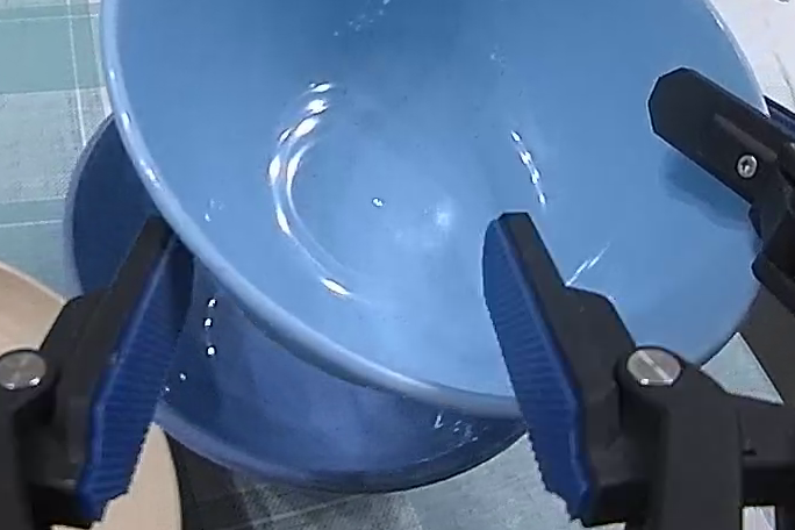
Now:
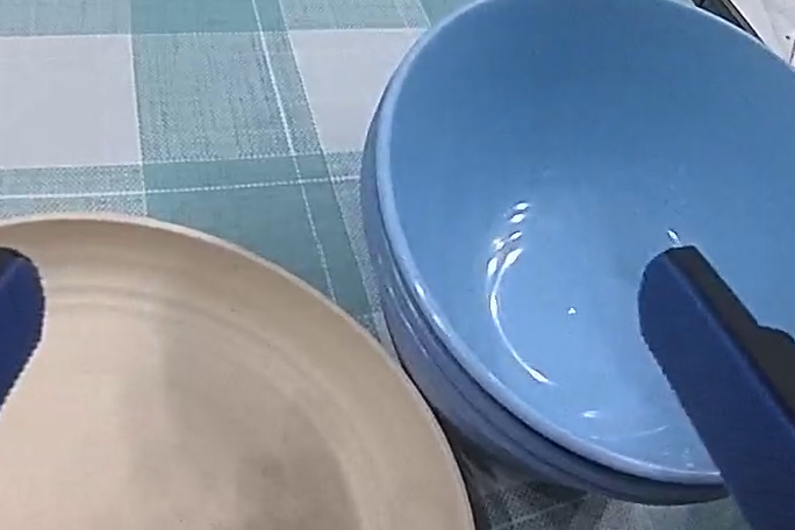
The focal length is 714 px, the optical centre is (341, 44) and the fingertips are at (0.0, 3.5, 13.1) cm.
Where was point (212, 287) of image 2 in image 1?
out of view
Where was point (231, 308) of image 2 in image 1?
[8, 319]
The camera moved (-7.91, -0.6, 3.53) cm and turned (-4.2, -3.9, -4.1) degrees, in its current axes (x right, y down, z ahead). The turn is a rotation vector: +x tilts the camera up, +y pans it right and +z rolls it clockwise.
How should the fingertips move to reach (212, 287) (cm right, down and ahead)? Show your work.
In image 1: out of view, so can't triangulate
Depth by eye ~ 21.0 cm
Right of the camera ~ -4.0 cm
Down from the camera ~ 7.5 cm
Offset = (right, down, depth) - fingertips = (-4.0, 7.5, 21.0) - (0.0, 3.5, 13.1) = (-4.0, 4.0, 7.9) cm
Between the fingers? no
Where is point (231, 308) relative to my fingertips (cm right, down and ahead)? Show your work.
In image 1: (8, 319)
Lens distortion: too large to triangulate
Depth by eye ~ 20.9 cm
Right of the camera ~ -3.4 cm
Down from the camera ~ 8.2 cm
Offset = (right, down, depth) - fingertips = (-3.4, 8.2, 20.9) - (0.0, 3.5, 13.1) = (-3.4, 4.7, 7.8) cm
Between the fingers? no
